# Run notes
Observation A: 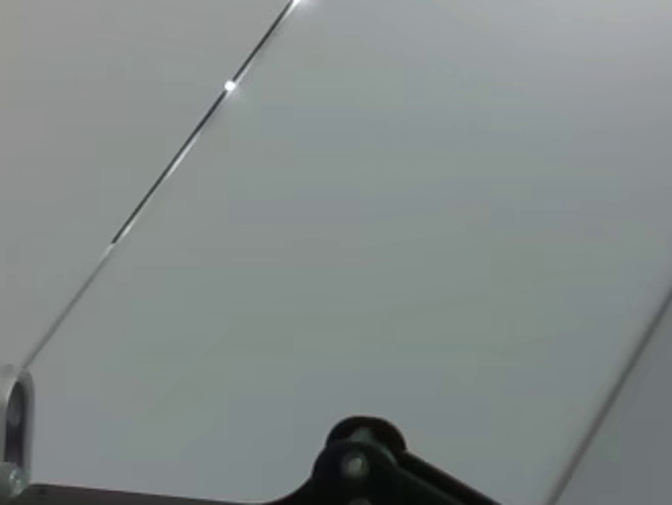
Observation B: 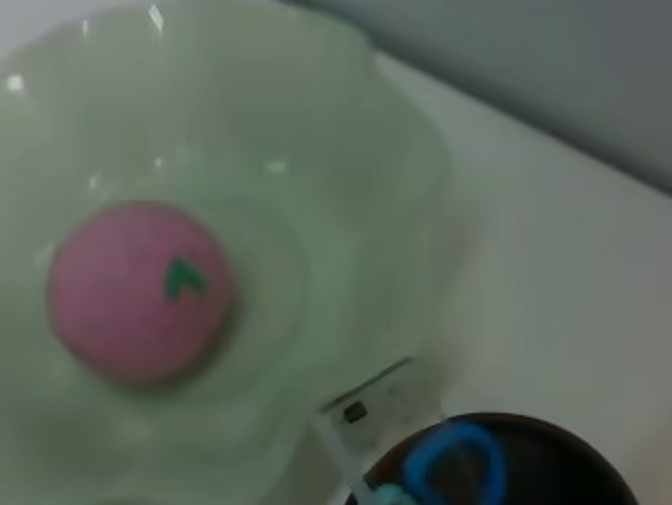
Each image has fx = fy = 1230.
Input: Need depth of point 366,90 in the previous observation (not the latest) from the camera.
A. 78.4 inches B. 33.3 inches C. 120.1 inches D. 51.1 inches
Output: B
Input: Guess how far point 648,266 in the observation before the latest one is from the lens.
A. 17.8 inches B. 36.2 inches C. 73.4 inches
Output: B
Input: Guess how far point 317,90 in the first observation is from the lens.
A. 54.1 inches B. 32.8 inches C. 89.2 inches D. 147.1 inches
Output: B
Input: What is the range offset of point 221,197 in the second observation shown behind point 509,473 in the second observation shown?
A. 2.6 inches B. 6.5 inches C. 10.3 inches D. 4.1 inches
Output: B
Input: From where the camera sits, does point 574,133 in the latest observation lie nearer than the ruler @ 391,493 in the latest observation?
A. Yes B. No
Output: B
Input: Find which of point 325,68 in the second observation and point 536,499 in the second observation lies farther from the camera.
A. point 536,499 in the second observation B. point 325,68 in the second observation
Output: B
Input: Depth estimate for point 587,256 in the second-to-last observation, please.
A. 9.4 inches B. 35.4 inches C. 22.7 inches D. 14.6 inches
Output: B
